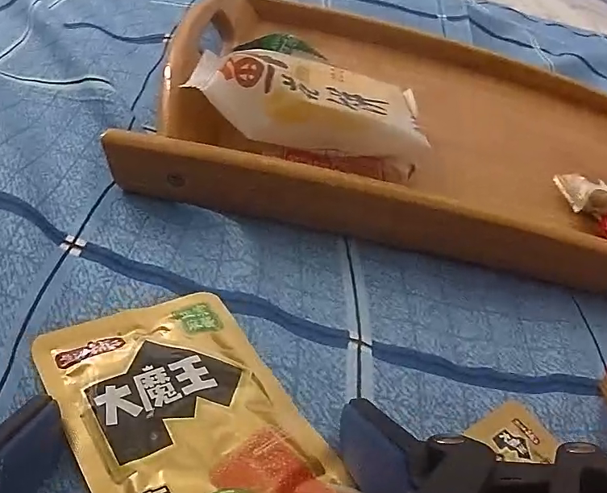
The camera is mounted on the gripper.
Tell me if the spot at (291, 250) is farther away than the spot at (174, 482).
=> yes
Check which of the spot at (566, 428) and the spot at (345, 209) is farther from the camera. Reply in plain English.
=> The spot at (345, 209), by depth.
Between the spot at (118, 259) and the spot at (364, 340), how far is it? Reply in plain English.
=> 8.8 cm or so.
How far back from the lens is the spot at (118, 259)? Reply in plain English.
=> I'd say 20.1 cm.
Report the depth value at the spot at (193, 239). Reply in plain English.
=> Depth: 21.7 cm.
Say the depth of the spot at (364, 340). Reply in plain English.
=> 19.8 cm, roughly.
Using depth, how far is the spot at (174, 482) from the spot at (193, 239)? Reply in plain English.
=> Estimated: 10.1 cm.
